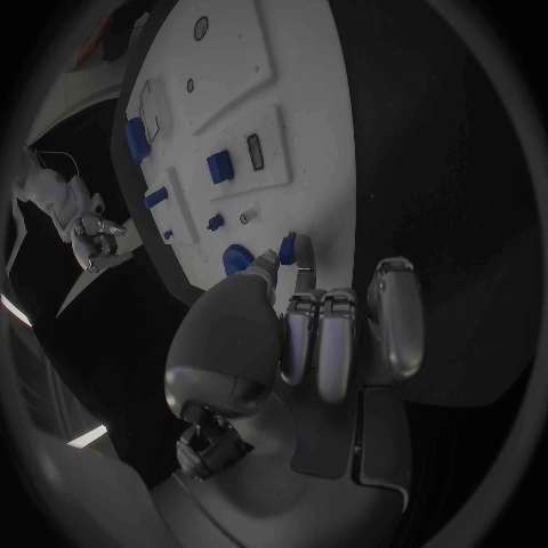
Estimate the distance from the camera to the small blue peg at (287,246).
0.137 m

How far apart, point to point, are the small blue peg at (287,246) and the surface at (201,248)?
0.184 m

Tell me the distance from the viewpoint to the surface at (178,260).
0.357 m

